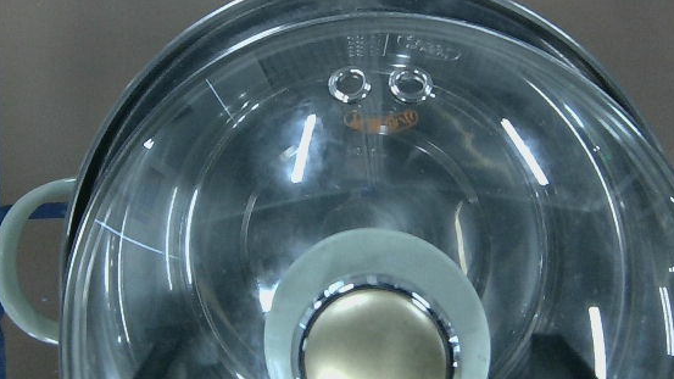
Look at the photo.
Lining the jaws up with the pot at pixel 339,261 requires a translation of 0.3 cm to the left and 2.0 cm up.
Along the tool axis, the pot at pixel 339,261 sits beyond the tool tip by 1.8 cm.
